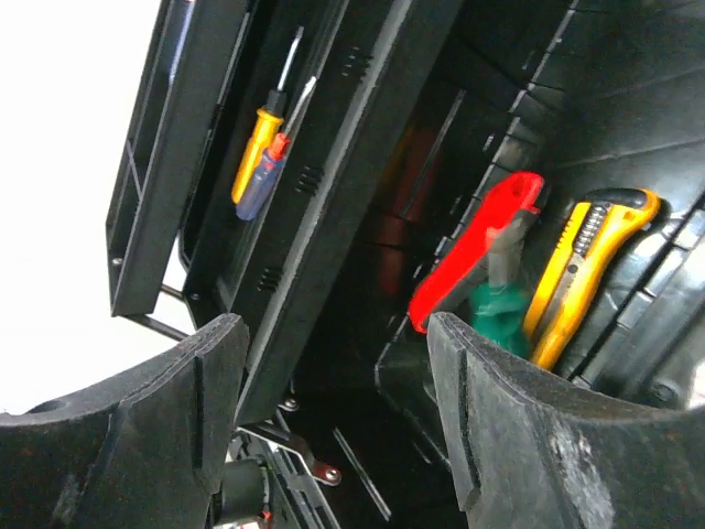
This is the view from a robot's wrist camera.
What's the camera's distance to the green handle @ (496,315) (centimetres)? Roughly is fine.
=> 28 cm
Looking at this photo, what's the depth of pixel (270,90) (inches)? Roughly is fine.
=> 11 in
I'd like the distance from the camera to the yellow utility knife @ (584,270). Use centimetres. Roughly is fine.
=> 24 cm
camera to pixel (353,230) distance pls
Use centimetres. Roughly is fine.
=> 22 cm
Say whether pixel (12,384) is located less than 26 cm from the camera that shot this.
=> Nope
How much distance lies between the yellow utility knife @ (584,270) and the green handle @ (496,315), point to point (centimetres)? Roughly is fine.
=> 6 cm
